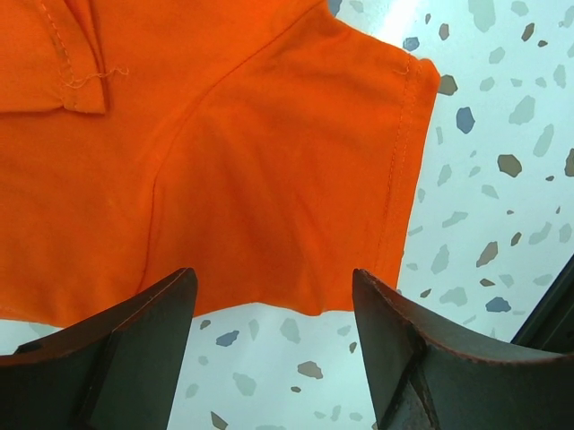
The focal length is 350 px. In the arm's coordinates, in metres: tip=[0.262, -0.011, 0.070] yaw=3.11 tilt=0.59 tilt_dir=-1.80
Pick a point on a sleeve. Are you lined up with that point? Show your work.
Sleeve: pixel (270, 178)
Going straight down, the gripper lands at: (264, 234)
Gap right in the picture ≈ 0.004 m
Gap up in the picture ≈ 0.033 m
Picture right, in the arm's axes = (cos(yaw), sin(yaw)) = (cos(3.11), sin(3.11)) = (-1.000, 0.032)
Picture up, in the arm's axes = (-sin(yaw), cos(yaw)) = (-0.032, -1.000)
Move = gap right * picture right + gap up * picture up = 0.004 * (-1.000, 0.032) + 0.033 * (-0.032, -1.000) = (-0.005, -0.033) m
Goal = tip + move = (0.262, -0.011) + (-0.005, -0.033) = (0.257, -0.044) m
Length of the move = sqrt((-0.005)^2 + (-0.033)^2) = 0.033 m
Lined up (within 0.02 m)? 0.033 >= 0.02, so no
